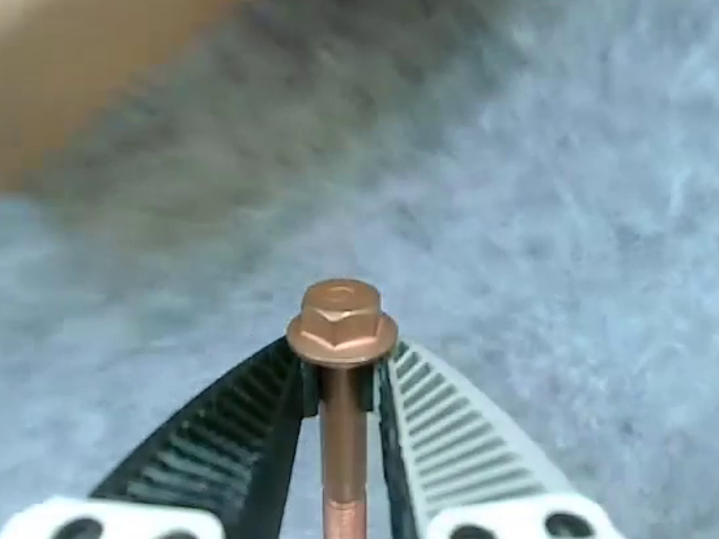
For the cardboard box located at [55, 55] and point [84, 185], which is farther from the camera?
Point [84, 185].
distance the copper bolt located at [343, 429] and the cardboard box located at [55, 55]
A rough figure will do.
8 cm.
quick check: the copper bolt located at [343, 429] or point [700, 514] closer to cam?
The copper bolt located at [343, 429].
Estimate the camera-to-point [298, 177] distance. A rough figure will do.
14 cm.
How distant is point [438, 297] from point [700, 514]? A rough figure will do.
9 cm.
